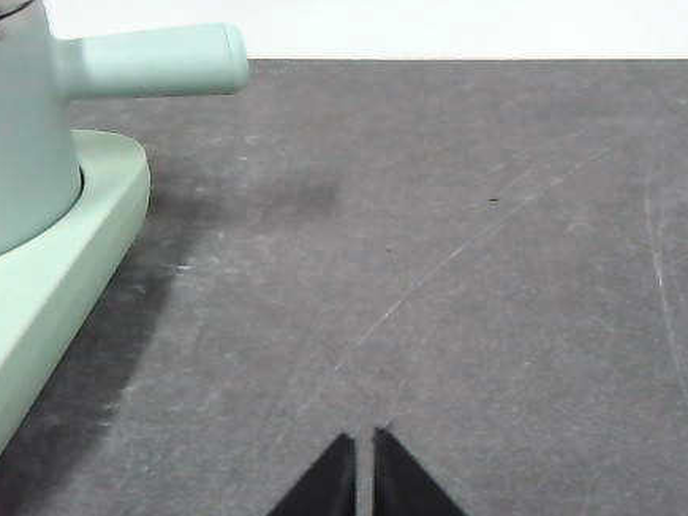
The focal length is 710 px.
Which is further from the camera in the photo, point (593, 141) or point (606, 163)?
point (593, 141)

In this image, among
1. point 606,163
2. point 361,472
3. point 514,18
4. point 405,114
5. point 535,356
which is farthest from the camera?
point 514,18

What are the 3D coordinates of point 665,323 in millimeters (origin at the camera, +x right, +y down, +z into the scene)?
(152, 31, 335)

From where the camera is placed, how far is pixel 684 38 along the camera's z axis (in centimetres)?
66.1

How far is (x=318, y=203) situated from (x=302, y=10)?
30.3 cm

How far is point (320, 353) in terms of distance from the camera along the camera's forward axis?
0.32 m

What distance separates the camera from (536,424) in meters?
0.28

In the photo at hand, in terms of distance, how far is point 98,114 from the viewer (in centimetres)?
57.5

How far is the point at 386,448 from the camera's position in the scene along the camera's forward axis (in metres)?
0.11

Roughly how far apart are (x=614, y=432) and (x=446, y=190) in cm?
21.5

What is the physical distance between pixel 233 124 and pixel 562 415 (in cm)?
36.2

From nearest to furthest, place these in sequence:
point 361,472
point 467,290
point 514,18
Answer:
point 361,472, point 467,290, point 514,18

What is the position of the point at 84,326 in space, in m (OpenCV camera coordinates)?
(-0.122, 0.033, 0.340)

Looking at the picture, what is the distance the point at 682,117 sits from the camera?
1.816 feet

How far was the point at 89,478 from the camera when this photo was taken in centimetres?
26.2

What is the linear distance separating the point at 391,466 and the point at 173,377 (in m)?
0.22

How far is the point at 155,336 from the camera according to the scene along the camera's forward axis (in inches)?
13.12

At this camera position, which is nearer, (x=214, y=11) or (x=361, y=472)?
(x=361, y=472)

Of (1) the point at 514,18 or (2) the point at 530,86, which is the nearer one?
(2) the point at 530,86

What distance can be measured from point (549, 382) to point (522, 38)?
1.503ft

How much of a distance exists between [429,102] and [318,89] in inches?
3.87

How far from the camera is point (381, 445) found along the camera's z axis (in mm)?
112

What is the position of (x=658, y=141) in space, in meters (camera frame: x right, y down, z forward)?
(0.227, -0.084, 0.515)
